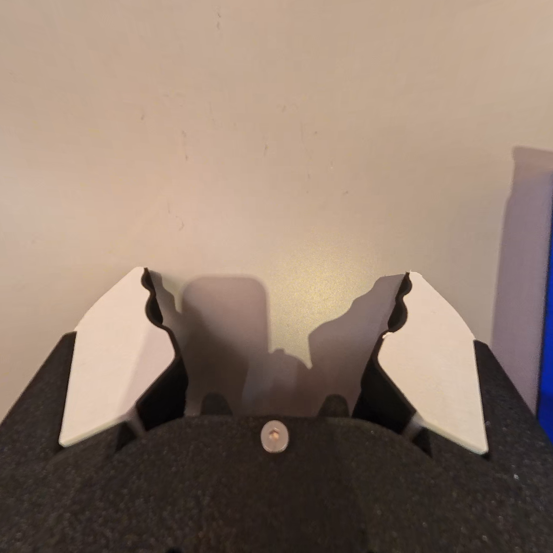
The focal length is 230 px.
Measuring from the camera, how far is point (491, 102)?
5.72 inches

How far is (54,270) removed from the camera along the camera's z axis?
0.435 feet

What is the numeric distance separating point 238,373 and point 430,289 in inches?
4.07

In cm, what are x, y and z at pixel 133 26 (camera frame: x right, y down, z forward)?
(-9.2, -16.1, 14.9)

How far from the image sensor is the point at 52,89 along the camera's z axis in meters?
0.145

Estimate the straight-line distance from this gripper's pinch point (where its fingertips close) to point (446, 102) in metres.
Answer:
0.146

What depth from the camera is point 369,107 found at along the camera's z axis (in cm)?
14.5

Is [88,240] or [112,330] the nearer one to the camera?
[112,330]

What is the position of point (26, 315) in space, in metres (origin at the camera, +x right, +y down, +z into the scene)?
(-0.140, 0.022, 0.130)

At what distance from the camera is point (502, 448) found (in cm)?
5.2

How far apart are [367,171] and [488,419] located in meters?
0.130

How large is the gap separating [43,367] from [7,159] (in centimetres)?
15.4

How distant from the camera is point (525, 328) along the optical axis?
0.131 meters

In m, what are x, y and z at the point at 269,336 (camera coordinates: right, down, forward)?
(-0.004, 0.034, 0.130)

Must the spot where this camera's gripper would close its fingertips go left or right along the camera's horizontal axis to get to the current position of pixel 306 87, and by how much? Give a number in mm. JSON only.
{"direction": "right", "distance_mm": 19}

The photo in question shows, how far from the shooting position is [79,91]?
14.5 cm

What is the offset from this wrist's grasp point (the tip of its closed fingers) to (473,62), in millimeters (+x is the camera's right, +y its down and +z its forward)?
(126, -127, 5)

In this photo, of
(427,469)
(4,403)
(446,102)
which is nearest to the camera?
(427,469)

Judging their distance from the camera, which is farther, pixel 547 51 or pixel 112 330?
pixel 547 51

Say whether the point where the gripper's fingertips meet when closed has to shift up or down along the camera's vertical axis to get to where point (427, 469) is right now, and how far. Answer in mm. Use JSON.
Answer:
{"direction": "down", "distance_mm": 47}

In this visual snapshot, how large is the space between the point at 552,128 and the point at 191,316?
248 millimetres

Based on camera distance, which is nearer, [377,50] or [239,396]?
[239,396]

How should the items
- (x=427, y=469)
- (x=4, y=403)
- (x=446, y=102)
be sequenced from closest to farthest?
1. (x=427, y=469)
2. (x=4, y=403)
3. (x=446, y=102)

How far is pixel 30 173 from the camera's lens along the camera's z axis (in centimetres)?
13.9

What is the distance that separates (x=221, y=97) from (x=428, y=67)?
13.3 cm

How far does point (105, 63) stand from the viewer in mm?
147

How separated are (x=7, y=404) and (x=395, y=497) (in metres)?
0.188
